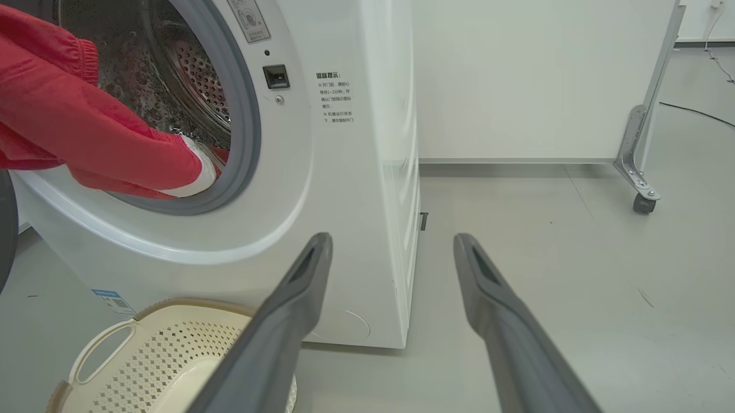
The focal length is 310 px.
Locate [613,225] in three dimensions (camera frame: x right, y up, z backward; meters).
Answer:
(0.624, -0.047, -0.747)

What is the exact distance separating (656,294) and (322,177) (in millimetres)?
692

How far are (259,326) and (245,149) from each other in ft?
1.08

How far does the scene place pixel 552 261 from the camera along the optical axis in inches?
26.78

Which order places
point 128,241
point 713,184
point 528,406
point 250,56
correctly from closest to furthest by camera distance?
point 528,406 < point 250,56 < point 128,241 < point 713,184

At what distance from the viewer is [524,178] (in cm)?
100.7

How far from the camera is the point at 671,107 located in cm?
138.7

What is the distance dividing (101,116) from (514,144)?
93.0 cm

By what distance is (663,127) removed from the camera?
120.3 centimetres

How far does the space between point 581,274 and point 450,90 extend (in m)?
0.58

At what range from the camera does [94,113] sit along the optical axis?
0.902ft

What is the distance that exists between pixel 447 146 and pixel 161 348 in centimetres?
86.8

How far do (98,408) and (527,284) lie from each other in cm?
78.3

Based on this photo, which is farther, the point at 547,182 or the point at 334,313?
the point at 547,182

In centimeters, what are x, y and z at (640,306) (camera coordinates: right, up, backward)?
(52.8, -19.1, -54.6)

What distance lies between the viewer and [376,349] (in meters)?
0.56

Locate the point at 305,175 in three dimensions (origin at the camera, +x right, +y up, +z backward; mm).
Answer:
(-73, 36, -373)

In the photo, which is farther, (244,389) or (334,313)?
(334,313)

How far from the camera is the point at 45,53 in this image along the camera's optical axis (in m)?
0.26

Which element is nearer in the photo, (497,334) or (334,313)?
(497,334)

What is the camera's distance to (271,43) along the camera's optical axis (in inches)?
11.94

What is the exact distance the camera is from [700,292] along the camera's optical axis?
547 millimetres

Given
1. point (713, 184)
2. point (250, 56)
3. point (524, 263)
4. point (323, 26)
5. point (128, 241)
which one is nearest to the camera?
point (323, 26)
